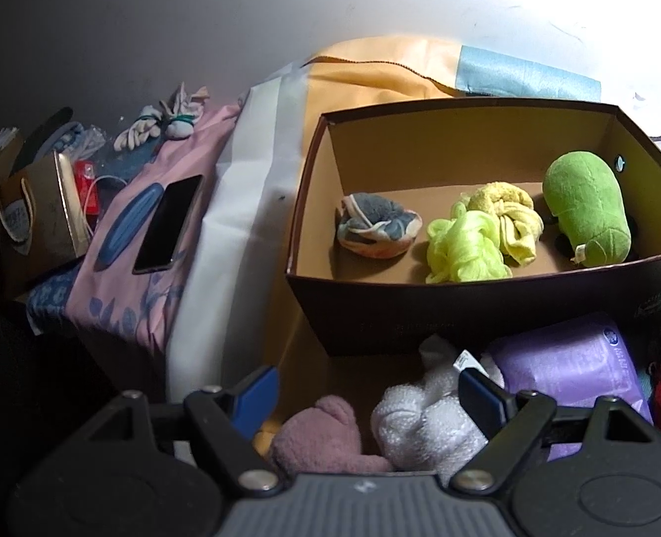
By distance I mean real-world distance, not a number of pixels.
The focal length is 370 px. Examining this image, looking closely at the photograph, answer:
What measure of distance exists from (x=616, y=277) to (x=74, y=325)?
25.50 inches

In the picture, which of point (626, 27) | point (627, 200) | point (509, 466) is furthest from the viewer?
point (626, 27)

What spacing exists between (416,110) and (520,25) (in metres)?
0.312

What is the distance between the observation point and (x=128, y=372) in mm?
456

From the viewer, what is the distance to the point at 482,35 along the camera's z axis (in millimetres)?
455

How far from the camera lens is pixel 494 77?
454 mm

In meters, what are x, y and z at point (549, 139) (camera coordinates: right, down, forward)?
(0.231, -0.143, 0.328)

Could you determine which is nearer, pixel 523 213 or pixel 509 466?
pixel 509 466

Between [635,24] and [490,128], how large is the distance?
39.0 cm

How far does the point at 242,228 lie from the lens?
0.398m

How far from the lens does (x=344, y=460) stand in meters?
0.194

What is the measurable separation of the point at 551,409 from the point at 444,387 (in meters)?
0.134

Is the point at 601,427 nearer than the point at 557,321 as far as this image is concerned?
Yes

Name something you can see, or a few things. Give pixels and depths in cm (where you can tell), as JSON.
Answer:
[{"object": "neon green scrunchie-like puff", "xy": [466, 249], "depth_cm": 26.2}, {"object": "knotted yellow towel", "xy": [510, 217], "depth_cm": 30.4}, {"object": "phone", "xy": [169, 229], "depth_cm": 48.3}, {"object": "small paper bag", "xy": [40, 221]}, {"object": "pink plush", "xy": [322, 437], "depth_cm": 20.4}, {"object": "green plush", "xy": [587, 209], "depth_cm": 26.6}]

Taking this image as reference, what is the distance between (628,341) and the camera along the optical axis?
0.228 meters

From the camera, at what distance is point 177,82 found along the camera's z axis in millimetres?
654

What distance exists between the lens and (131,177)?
23.36 inches

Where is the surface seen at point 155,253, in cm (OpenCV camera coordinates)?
(-24.2, -2.3, 46.6)
